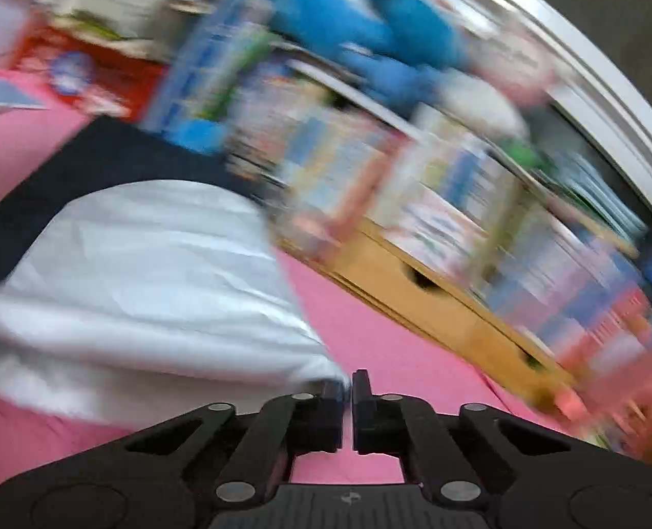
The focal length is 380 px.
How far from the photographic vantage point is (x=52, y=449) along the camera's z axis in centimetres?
13.1

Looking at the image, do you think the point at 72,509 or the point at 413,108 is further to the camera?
the point at 413,108

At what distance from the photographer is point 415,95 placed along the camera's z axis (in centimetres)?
52.5

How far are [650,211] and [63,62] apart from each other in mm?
1188

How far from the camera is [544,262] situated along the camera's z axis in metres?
0.528

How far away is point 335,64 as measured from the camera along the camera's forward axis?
19.77 inches

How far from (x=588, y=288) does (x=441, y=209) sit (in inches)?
12.11

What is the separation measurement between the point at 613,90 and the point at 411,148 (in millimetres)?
465

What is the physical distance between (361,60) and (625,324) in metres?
0.635

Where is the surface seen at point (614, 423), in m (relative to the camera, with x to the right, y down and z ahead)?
(0.433, 0.235, 0.420)

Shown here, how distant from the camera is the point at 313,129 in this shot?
54.5 cm

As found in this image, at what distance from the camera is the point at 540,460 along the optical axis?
56 millimetres

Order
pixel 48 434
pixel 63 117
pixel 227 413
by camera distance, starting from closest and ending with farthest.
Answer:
1. pixel 227 413
2. pixel 48 434
3. pixel 63 117

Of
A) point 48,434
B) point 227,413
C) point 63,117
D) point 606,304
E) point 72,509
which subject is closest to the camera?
point 72,509

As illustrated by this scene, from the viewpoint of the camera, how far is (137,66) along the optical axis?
46.1 cm

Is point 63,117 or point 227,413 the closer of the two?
point 227,413

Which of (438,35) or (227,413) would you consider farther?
(438,35)

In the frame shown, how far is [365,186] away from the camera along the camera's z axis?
1.775 ft

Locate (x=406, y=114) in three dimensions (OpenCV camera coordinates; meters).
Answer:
(0.119, -0.231, 0.548)

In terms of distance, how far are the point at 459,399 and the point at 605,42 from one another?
0.754 metres

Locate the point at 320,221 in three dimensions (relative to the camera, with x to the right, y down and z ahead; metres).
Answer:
(-0.008, -0.063, 0.555)

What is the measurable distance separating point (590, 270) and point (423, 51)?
1.450ft

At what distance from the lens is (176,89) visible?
1.613 feet
